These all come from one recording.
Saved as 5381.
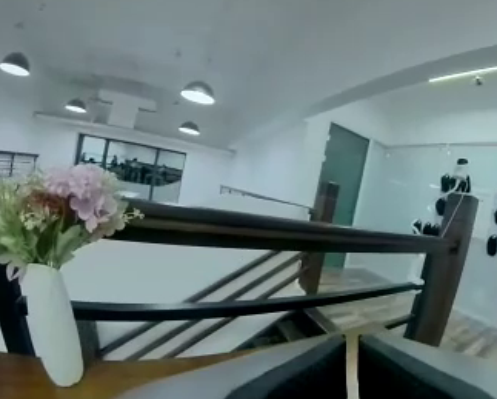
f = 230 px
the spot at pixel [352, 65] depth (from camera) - 1.90m
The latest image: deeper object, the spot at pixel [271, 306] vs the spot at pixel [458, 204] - The spot at pixel [458, 204]
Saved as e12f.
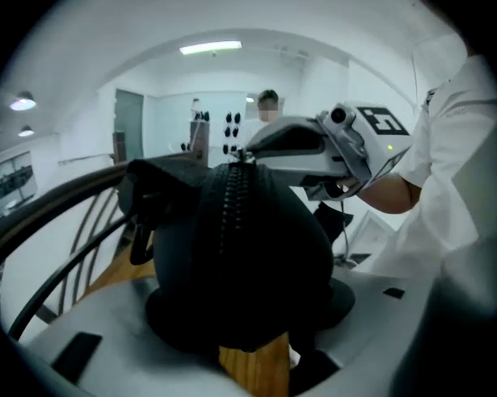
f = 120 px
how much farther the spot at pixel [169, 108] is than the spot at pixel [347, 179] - 2.34m
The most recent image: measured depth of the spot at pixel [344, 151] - 0.10m
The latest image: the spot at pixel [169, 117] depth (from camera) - 2.54m
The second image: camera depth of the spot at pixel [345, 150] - 0.10m
